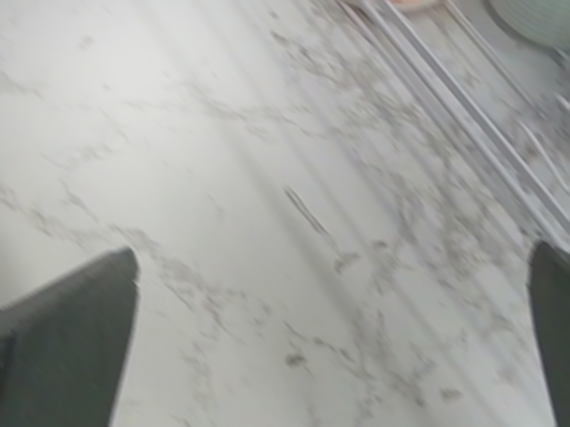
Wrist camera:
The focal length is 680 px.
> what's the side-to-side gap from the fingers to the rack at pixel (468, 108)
From here, 77 mm to the right.
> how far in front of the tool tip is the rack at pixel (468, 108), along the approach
Estimated 202 mm.
